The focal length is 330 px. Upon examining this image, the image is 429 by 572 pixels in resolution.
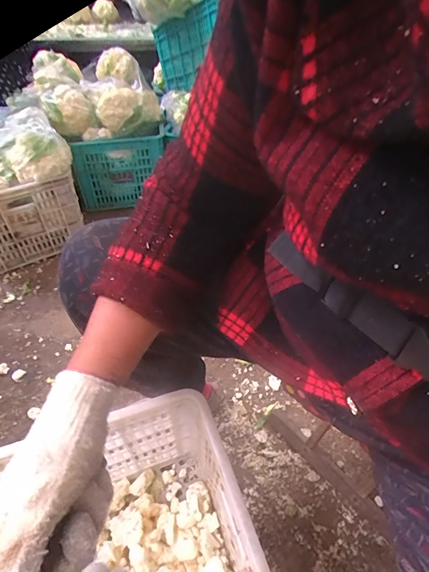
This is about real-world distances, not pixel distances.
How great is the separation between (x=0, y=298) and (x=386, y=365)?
3.644 feet

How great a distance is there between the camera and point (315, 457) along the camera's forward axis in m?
0.677

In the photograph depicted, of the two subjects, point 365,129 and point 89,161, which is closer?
point 365,129

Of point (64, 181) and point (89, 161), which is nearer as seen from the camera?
point (64, 181)

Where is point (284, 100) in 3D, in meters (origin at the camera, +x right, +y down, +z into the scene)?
(0.038, -0.099, 0.178)

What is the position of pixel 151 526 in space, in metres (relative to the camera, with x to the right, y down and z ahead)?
(-0.109, 0.416, 0.576)

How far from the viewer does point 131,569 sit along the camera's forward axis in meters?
0.524

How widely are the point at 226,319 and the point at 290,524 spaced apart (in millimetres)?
500

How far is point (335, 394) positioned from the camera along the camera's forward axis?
29.9cm

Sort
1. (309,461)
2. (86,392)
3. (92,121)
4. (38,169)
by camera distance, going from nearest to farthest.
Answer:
(86,392), (309,461), (38,169), (92,121)

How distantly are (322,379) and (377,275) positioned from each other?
6.81 inches

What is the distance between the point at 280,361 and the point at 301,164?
223mm

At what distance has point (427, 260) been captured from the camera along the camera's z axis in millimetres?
149

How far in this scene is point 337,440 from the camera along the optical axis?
28.54 inches

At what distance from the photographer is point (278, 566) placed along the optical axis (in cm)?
58.0

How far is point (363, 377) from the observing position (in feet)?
0.763

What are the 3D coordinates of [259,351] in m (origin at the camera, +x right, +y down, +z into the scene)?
(0.048, 0.069, 0.352)

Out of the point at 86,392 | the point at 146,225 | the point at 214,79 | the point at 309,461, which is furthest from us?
the point at 309,461

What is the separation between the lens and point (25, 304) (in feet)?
3.308

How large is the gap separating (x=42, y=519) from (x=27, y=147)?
1034mm

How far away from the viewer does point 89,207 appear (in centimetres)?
118.5

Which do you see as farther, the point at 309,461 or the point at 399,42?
the point at 309,461

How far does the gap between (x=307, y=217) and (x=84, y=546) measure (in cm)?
26.1
